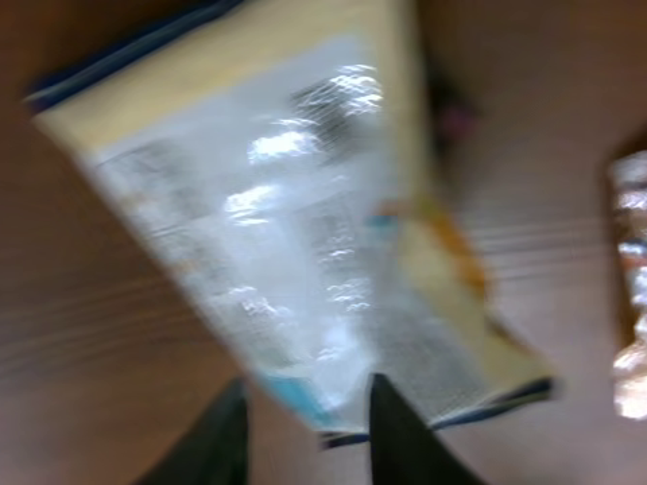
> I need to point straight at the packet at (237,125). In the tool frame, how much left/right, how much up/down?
Left by 0.024 m and up by 0.043 m
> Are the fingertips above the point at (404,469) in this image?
Yes
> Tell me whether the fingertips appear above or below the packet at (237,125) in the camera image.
Below
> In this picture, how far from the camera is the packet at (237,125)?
0.147 m
